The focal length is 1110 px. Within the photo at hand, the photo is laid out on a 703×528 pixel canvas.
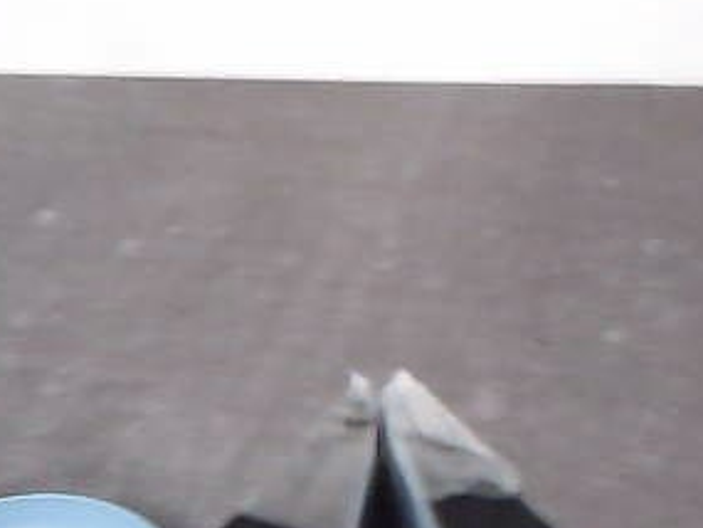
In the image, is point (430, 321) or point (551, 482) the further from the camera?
point (430, 321)

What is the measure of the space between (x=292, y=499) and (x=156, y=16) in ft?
2.782

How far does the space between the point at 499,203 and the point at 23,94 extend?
441 millimetres

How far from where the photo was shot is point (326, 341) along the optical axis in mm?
650

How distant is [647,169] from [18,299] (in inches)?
16.51

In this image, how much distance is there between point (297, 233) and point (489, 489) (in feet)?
2.085

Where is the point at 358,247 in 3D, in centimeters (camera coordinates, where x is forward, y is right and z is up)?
(71.4, 0.5, 1.0)

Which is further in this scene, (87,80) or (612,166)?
(87,80)

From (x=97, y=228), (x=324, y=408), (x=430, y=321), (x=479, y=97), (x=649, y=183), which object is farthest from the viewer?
(x=479, y=97)

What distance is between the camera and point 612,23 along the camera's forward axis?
2.624ft

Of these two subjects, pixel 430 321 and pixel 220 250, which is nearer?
pixel 430 321

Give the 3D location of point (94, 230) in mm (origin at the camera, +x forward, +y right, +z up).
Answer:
(769, -176, 23)

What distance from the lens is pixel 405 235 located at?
0.716 m

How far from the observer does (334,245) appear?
72.0cm

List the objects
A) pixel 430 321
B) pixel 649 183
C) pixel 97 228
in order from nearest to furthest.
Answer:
pixel 430 321 < pixel 649 183 < pixel 97 228

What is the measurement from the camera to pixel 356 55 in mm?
875

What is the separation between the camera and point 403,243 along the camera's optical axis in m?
0.710

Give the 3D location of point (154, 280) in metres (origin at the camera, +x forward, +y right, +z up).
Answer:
(0.718, -0.126, -0.010)

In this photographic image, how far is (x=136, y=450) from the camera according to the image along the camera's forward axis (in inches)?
23.79

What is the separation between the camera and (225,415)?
615 millimetres

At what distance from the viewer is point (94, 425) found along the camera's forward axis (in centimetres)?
62.3

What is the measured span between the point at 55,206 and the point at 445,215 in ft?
0.924

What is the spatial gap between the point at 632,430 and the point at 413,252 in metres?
0.193
